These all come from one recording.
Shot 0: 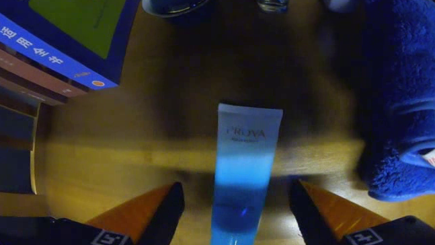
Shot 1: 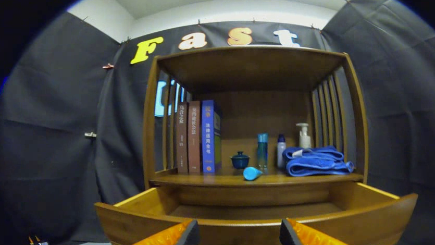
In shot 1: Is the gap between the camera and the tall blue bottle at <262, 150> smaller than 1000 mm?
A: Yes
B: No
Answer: A
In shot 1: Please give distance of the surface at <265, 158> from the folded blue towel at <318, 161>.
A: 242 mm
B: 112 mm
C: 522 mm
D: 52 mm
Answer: A
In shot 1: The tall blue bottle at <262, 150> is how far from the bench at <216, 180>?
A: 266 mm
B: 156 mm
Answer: A
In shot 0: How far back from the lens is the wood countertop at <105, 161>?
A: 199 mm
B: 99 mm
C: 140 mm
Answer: A
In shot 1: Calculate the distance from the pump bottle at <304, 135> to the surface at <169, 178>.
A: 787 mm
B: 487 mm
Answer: B
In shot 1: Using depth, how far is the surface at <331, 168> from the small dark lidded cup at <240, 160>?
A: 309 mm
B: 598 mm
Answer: A
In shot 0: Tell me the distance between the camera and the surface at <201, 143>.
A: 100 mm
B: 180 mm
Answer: B
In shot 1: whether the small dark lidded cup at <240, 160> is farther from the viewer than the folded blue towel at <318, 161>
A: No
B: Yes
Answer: B
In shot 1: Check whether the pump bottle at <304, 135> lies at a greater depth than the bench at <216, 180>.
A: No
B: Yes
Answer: B
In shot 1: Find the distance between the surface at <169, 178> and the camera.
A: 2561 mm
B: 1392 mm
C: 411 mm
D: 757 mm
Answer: C
